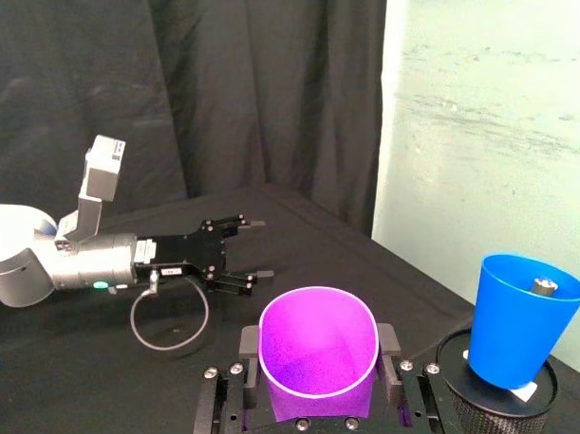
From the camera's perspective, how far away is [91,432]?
352mm

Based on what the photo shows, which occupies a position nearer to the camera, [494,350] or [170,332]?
[494,350]

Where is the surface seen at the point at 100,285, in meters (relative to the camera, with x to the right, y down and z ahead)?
(-0.203, 0.073, 0.396)

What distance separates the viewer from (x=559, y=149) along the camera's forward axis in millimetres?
622

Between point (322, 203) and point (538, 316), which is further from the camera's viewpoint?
point (322, 203)

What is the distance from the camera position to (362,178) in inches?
38.43

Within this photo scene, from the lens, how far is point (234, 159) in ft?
2.884

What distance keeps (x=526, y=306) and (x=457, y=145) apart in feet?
2.087

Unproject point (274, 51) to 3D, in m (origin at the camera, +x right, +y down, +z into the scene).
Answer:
(-0.033, -0.355, 0.799)

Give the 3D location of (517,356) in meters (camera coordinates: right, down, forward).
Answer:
(0.153, 0.094, 0.248)

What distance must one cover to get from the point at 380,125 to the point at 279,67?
11.37 inches

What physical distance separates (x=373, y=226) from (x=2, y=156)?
873 millimetres

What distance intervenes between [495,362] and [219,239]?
298mm

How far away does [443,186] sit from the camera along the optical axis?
0.853 m

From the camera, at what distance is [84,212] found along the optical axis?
33.6 cm

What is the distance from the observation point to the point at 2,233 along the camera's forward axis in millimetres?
362

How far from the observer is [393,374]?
5.47 inches

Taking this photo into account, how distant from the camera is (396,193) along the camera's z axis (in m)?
0.999

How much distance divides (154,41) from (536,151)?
722 mm

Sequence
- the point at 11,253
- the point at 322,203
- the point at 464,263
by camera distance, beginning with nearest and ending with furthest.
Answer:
the point at 11,253 < the point at 464,263 < the point at 322,203

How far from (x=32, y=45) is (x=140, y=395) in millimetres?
592

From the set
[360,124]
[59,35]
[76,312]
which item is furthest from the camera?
[360,124]

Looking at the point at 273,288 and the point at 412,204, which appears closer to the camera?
the point at 273,288
